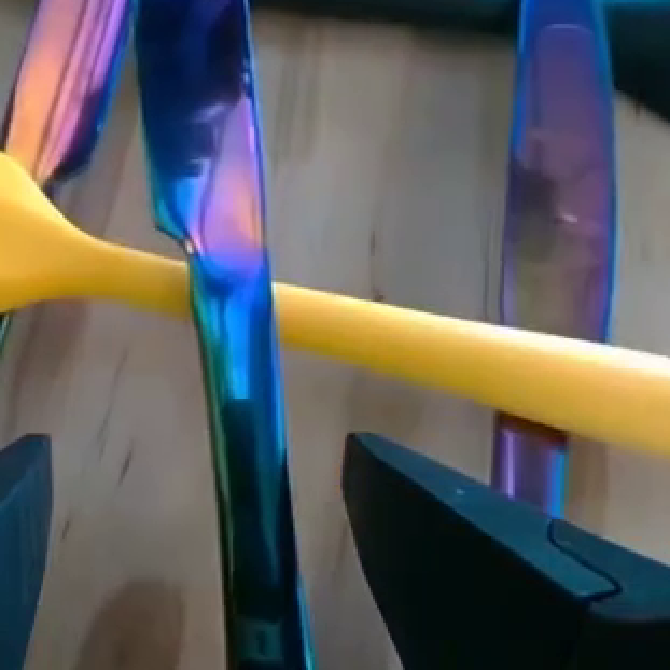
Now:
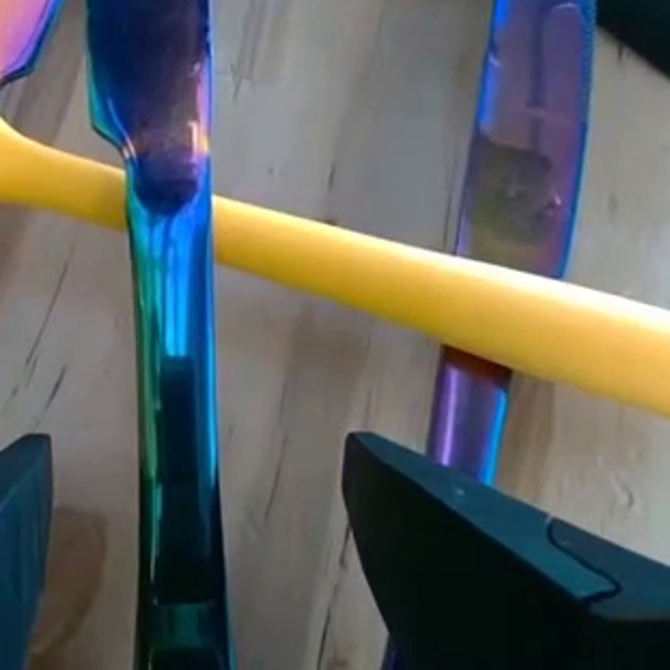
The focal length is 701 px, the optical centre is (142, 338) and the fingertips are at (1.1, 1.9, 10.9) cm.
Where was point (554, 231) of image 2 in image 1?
[594, 293]
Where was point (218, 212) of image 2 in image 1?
[278, 296]
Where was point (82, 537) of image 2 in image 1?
[163, 606]
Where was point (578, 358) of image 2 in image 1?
[619, 413]
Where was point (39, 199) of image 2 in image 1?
[109, 293]
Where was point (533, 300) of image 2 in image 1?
[573, 361]
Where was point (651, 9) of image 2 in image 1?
[668, 73]
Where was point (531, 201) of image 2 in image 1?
[568, 263]
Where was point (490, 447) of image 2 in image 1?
[551, 504]
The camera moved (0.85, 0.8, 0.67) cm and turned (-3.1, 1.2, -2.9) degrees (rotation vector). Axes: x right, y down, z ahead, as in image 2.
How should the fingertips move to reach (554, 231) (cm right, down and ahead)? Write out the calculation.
Same point in image 1: (594, 293)
Lens distortion: small
Without the rotation = (594, 293) rotated by (3.1, -1.2, 2.9) degrees = (578, 278)
Parallax in y = 278 - 231 = 47 px
Pixels from centre = 278 - 338 = -60 px
Depth = (focal length * move down - pixels from centre * move ahead) / parallax = (701 * 0.8 - (-60) * 0.67) / 47 = (560.8 - (-40.2)) / 47 = 601 / 47 = 12.8 cm
Right of the camera = (x - centre x) * depth / focal length = (554 - 142) * 12.8 / 701 = 7.5 cm
Down from the camera = (y - centre y) * depth / focal length = (231 - 338) * 12.8 / 701 = -2.0 cm
From the fingertips = (right, down, depth) - fingertips = (7.5, -2.0, 12.8) - (1.1, 1.9, 10.9) = (6.4, -3.9, 1.9) cm
Is that point where the fingertips would close? no
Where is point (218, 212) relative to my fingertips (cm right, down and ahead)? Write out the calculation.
Same point in image 1: (278, 296)
Lens distortion: small
Without the rotation = (278, 296) rotated by (3.1, -1.2, 2.9) degrees = (266, 265)
Parallax in y = 265 - 212 = 53 px
Pixels from centre = 265 - 338 = -73 px
Depth = (focal length * move down - pixels from centre * move ahead) / parallax = (701 * 0.8 - (-73) * 0.67) / 53 = (560.8 - (-48.91)) / 53 = 609.71 / 53 = 11.5 cm
Right of the camera = (x - centre x) * depth / focal length = (218 - 142) * 11.5 / 701 = 1.2 cm
Down from the camera = (y - centre y) * depth / focal length = (212 - 338) * 11.5 / 701 = -2.1 cm
From the fingertips = (right, down, depth) - fingertips = (1.2, -2.1, 11.5) - (1.1, 1.9, 10.9) = (0.1, -4.0, 0.6) cm
Is that point where the fingertips would close? no
